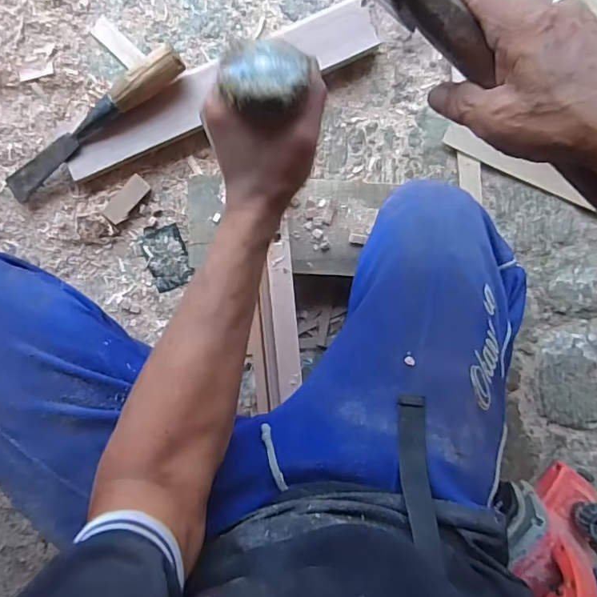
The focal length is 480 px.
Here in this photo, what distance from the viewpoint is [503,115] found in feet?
0.883

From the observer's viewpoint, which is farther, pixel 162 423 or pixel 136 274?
pixel 136 274

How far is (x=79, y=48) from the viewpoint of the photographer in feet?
1.961

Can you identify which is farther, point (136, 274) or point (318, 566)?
point (136, 274)

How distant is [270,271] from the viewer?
527 mm

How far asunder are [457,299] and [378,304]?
0.238ft

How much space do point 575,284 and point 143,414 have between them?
59.7 cm

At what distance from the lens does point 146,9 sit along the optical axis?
60.1 cm

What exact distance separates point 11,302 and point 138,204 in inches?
11.78

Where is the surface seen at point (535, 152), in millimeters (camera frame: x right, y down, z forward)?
(130, -81, 272)

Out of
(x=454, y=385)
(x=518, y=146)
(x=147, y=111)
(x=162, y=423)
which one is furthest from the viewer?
(x=147, y=111)

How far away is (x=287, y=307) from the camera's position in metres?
0.532

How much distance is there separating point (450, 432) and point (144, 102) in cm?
50.9

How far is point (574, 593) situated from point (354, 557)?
1.239 ft

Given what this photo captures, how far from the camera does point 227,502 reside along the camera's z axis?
16.19 inches

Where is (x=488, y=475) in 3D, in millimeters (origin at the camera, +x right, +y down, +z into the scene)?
(177, 166, 468)

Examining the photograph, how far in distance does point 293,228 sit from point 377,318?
0.183m

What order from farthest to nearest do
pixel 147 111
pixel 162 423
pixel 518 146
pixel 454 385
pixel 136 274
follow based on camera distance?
pixel 136 274
pixel 147 111
pixel 454 385
pixel 162 423
pixel 518 146

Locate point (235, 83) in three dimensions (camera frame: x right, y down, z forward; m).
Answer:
(-0.040, -0.134, 0.291)

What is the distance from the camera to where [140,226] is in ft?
2.087

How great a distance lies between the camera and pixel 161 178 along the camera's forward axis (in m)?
0.632

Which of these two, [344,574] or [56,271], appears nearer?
[344,574]

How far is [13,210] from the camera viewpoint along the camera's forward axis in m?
0.616
